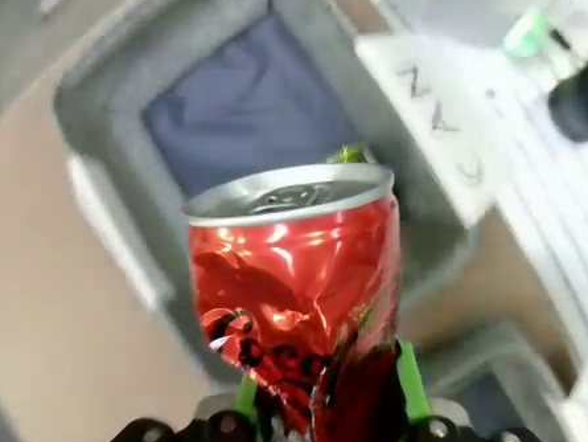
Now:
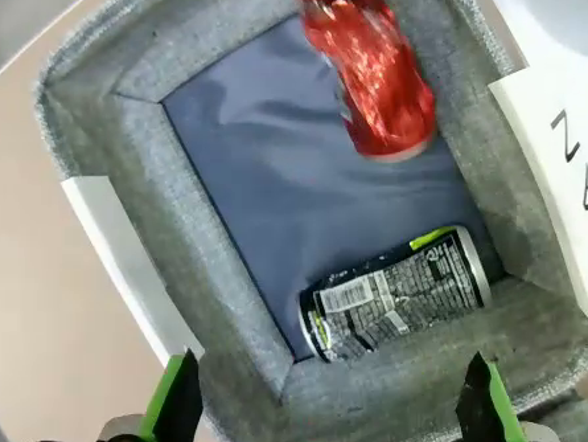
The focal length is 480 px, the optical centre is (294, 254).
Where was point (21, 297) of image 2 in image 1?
[33, 286]
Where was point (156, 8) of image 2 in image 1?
[132, 40]
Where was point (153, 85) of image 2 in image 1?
[134, 100]
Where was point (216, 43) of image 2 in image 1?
[176, 65]
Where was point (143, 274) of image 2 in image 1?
[128, 227]
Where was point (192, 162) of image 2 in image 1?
[165, 156]
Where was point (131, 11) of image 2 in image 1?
[115, 41]
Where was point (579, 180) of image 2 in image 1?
[428, 111]
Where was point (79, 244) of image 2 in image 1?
[81, 233]
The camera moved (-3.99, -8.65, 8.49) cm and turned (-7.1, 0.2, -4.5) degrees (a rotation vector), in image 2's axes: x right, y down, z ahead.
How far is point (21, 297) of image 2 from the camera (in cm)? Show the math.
In image 1: (33, 286)
Lens distortion: too large to triangulate
Depth ~ 39.5 cm
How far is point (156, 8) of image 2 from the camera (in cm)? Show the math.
In image 1: (132, 40)
Lens distortion: too large to triangulate
Depth ~ 23.8 cm
